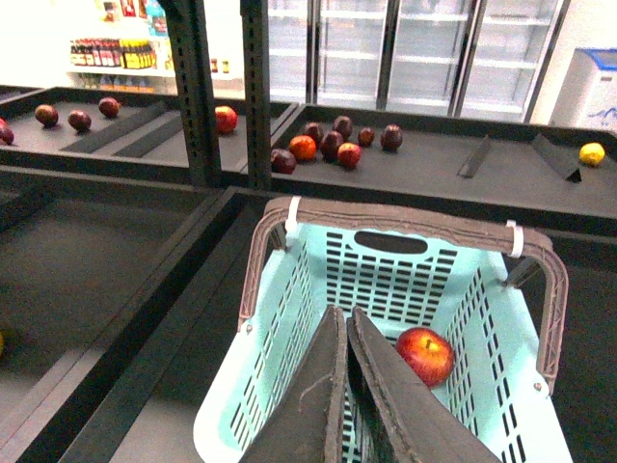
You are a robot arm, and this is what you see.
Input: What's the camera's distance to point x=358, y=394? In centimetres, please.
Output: Point x=358, y=394 sits about 8 cm away.
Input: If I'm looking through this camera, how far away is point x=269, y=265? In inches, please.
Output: The depth is 18 in.
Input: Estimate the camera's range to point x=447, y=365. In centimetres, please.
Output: I'd estimate 50 cm.
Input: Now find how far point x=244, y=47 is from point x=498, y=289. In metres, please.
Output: I get 0.63 m.
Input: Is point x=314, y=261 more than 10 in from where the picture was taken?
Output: Yes
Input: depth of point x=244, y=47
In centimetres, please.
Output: Close to 75 cm.
